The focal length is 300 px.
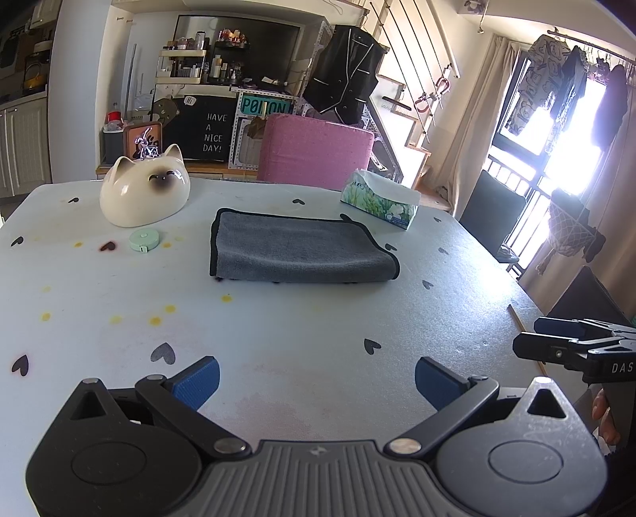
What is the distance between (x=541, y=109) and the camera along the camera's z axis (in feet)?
4.453

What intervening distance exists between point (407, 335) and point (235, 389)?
0.246m

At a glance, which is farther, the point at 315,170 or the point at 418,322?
the point at 315,170

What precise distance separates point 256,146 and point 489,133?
7.121 feet

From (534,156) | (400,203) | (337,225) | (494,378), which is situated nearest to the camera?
(494,378)

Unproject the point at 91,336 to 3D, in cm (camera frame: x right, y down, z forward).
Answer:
(-25.7, 5.3, 26.3)

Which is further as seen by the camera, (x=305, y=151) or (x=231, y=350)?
(x=305, y=151)

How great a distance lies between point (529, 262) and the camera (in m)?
2.067

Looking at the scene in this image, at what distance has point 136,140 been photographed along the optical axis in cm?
37.6

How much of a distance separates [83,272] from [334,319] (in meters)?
0.365

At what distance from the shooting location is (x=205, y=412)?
0.826 feet

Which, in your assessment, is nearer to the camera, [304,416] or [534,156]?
[304,416]

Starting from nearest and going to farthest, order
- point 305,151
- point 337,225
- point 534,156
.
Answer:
point 337,225 → point 305,151 → point 534,156

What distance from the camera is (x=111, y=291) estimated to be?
1.046 ft

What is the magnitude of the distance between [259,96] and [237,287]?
1.763 meters

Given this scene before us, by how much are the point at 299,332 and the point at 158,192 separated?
12.78 inches

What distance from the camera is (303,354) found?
0.335 meters

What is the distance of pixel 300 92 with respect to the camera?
1668 millimetres

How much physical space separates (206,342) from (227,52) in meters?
2.095

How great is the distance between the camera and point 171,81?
1414 millimetres

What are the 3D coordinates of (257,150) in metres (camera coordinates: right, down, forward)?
(-0.409, -0.957, 1.855)

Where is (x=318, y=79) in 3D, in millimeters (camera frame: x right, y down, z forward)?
(13, -1347, 1558)

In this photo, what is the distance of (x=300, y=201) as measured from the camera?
2.076 ft
